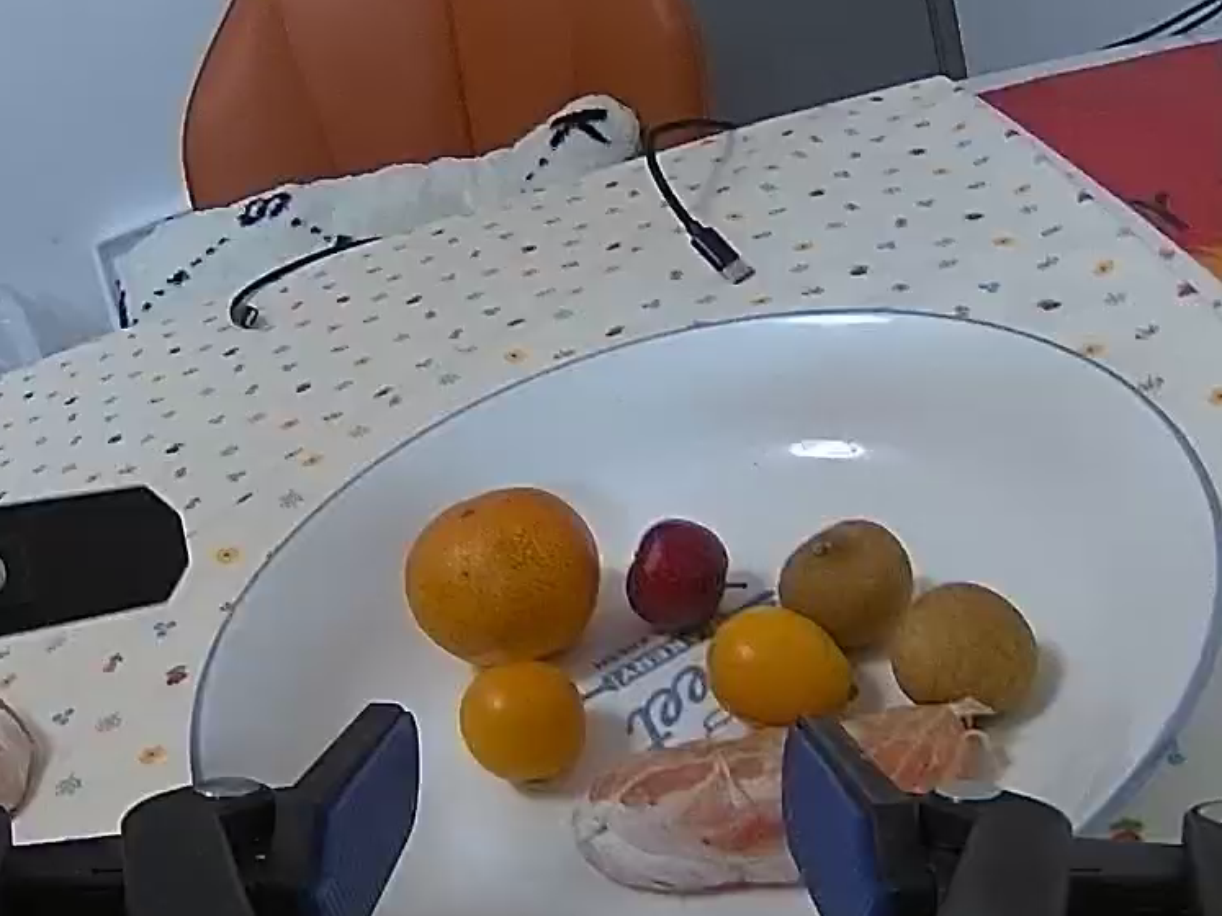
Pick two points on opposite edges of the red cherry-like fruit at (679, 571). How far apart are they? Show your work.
True size ≈ 2.4 cm
Opposite edges: (660, 629), (695, 524)
Size in pixels = √((695 - 660)² + (629 - 524)²) = 111 px
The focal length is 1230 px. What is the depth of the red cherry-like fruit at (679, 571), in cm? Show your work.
Depth = focal length · true size / size in pixels = 1230 · 2.4 / 111 = 26.6 cm
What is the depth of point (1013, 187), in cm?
44.8
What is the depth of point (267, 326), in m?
0.550
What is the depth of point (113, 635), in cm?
34.7
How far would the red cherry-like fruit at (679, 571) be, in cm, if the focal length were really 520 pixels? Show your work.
Depth = focal length · true size / size in pixels = 520 · 2.4 / 111 = 11.2 cm
